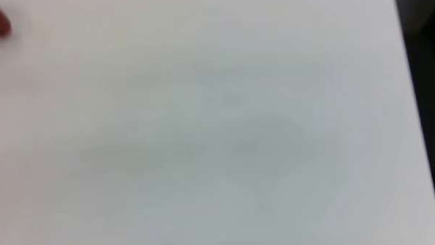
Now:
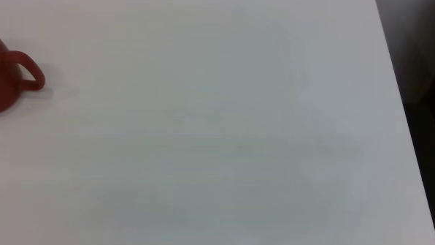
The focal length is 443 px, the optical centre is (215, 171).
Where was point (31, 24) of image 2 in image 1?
out of view
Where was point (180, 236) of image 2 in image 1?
[168, 193]
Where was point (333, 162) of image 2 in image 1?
[328, 109]
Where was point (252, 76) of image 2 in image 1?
[240, 13]
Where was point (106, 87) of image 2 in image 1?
[79, 29]
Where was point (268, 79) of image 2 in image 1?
[258, 16]
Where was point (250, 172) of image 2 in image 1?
[240, 122]
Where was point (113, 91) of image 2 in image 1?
[88, 34]
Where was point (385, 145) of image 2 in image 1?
[382, 88]
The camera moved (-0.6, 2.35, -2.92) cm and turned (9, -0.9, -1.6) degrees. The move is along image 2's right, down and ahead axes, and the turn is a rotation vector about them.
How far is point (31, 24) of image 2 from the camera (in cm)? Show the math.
Same point in image 1: out of view, so can't triangulate
Depth by eye ~ 65.3 cm
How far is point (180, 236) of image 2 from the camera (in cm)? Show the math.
Same point in image 1: (168, 193)
Lens distortion: small
With the camera's turn undone = (168, 193) rotated by (-9, 0.9, 1.6) degrees = (173, 263)
Parallax in y = 263 - 236 = 27 px
Pixels from centre = 263 - 171 = 92 px
Depth = (focal length * move down - pixels from centre * move ahead) / parallax = (443 * 2.35 - 92 * (-2.92)) / 27 = (1041.05 - (-268.64)) / 27 = 1309.69 / 27 = 48.5 cm
